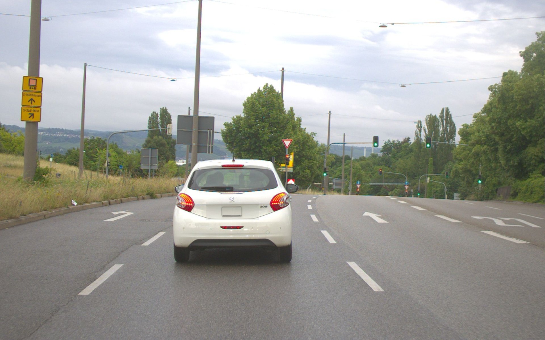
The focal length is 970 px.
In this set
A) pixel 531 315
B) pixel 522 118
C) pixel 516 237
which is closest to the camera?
pixel 531 315

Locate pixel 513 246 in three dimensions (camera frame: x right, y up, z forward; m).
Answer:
(4.22, -1.38, 16.94)

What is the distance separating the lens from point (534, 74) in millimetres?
63092

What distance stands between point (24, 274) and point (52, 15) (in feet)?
59.4

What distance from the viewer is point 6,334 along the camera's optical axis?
8.32 metres

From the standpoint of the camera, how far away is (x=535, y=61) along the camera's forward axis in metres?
55.6

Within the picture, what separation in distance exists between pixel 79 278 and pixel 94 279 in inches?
7.4

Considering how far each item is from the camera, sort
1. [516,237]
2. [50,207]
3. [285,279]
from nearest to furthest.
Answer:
[285,279] < [516,237] < [50,207]

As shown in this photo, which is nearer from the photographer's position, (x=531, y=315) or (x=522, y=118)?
(x=531, y=315)

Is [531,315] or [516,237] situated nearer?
[531,315]

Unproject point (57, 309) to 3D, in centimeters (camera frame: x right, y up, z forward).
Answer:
(-212, -142, 967)

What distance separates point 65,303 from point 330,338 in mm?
3165

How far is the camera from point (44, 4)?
96.6ft

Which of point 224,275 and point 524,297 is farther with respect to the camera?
point 224,275

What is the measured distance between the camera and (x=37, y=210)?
76.5 ft

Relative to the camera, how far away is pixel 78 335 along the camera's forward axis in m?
8.32

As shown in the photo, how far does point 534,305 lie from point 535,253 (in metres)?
5.60

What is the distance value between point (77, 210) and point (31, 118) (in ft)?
14.8

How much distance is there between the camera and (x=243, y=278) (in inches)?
482

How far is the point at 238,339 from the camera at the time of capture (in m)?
8.11

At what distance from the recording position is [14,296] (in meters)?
10.6

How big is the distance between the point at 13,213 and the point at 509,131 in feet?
127

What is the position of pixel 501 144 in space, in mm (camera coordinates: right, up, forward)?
(15284, 1456, 64333)
